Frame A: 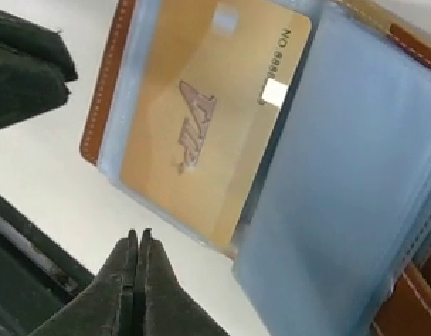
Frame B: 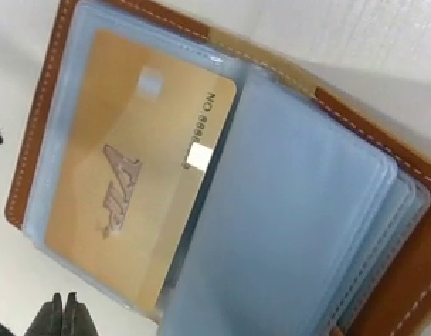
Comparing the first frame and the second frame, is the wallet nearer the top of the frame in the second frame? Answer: no
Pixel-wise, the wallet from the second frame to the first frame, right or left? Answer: right
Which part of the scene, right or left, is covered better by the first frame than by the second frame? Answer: left
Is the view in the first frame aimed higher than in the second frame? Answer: no
